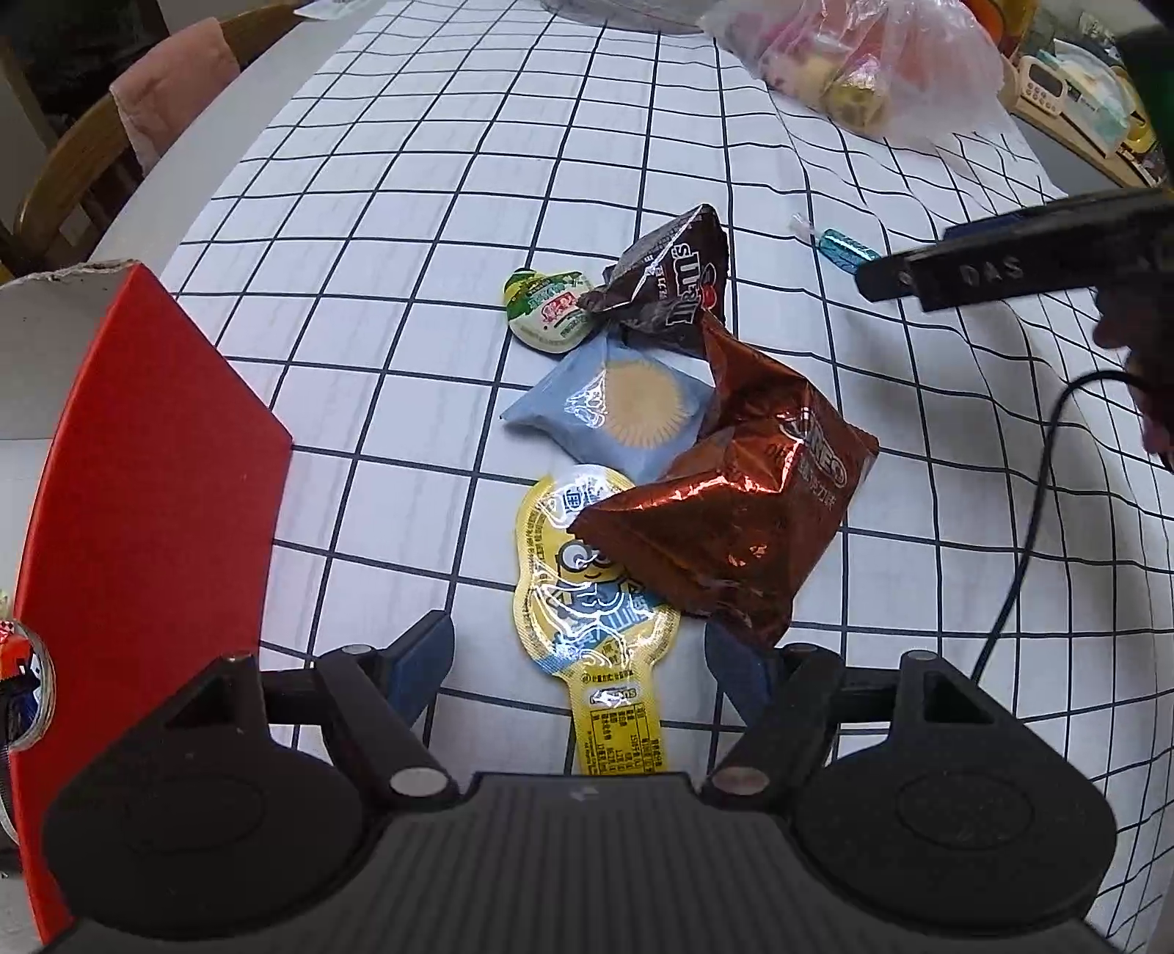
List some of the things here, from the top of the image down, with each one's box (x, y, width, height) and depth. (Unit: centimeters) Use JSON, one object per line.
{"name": "dark brown candy bag", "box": [578, 204, 151, 153], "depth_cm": 18.5}
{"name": "green jelly candy packet", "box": [503, 269, 91, 85], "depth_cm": 20.7}
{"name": "brown snack bag", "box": [571, 316, 308, 333], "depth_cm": 14.3}
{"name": "blue cookie packet", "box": [501, 333, 212, 151], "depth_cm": 18.9}

